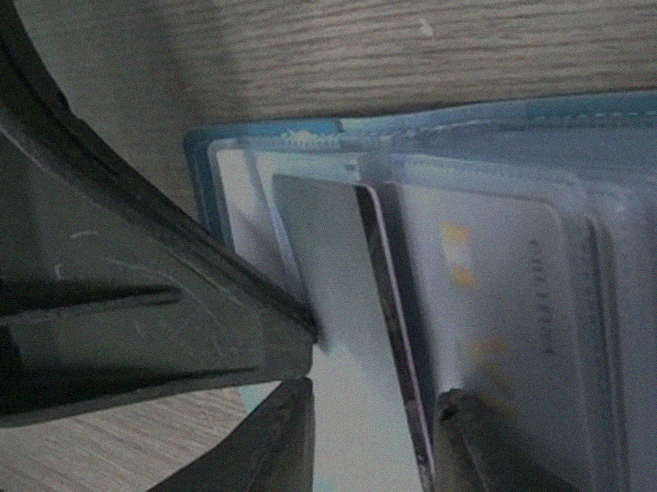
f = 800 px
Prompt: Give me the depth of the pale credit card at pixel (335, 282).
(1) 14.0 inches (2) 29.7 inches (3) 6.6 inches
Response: 3

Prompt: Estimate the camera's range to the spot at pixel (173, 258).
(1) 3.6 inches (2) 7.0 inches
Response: 2

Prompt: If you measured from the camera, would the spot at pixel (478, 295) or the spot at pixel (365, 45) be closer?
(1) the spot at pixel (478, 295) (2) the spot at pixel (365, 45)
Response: 1

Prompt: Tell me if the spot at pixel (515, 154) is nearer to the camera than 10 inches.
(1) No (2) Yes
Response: 2

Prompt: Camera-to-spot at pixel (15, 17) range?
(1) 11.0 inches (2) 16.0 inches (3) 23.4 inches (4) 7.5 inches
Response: 4

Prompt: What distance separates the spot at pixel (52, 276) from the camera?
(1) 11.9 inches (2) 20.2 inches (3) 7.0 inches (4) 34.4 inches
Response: 3

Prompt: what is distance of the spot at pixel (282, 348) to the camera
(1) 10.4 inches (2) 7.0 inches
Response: 2

